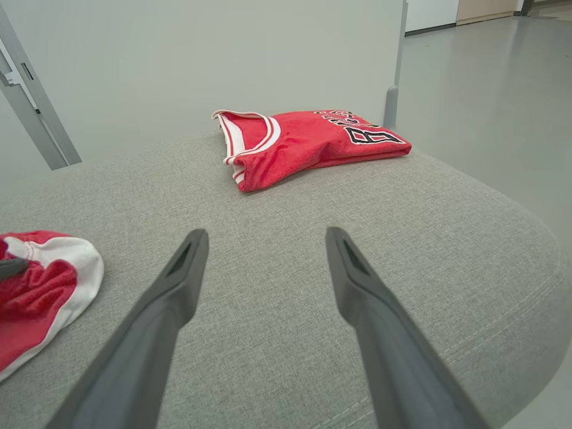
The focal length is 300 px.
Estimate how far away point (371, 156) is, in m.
0.344
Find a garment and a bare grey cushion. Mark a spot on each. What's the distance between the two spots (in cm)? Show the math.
Garment: at (283, 143), depth ~ 34.6 cm
Bare grey cushion: at (468, 260), depth ~ 23.2 cm
Offset in the image plane ~ 18.2 cm
Depth offset = 34.6 - 23.2 = 11.4 cm
Distance = sqrt(offset in the image plane**2 + depth offset**2) = sqrt(18.2**2 + 11.4**2) = 21.5 cm
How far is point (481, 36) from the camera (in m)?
2.703
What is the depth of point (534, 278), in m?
0.222
